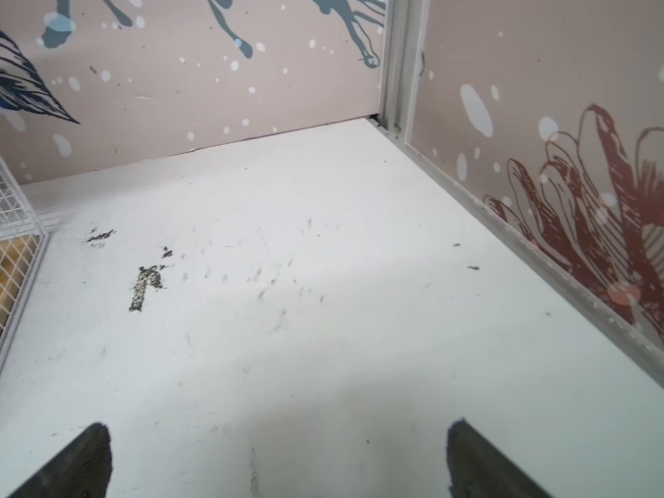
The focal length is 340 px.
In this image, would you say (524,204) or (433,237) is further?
(524,204)

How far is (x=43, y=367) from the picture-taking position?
0.197 meters

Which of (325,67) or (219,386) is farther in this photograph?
(325,67)

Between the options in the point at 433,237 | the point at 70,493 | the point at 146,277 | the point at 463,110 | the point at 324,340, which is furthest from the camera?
the point at 463,110

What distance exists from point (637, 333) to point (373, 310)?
20.1cm

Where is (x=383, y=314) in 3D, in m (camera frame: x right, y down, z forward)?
(0.033, 0.042, 0.240)

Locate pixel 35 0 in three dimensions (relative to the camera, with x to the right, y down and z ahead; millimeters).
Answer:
(-319, -251, 315)

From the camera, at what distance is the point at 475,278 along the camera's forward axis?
10.45 inches

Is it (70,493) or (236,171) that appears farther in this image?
(236,171)

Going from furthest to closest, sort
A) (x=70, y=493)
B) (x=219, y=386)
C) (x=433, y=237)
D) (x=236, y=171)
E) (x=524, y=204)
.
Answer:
(x=236, y=171), (x=524, y=204), (x=433, y=237), (x=219, y=386), (x=70, y=493)

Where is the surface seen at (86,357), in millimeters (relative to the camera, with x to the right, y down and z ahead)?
(-164, 68, 204)

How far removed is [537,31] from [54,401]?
43.2cm

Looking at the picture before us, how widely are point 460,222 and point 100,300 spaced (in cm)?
30.3

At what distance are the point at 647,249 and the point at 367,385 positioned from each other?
217mm

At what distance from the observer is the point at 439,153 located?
0.460 metres

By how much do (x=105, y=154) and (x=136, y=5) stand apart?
17.4cm

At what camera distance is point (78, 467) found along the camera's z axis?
0.233ft

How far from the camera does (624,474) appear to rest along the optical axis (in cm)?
17.9

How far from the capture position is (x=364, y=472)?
0.170m

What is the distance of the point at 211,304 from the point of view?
240 mm

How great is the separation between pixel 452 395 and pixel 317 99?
403 millimetres

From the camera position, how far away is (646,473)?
0.180m

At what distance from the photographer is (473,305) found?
0.811 ft
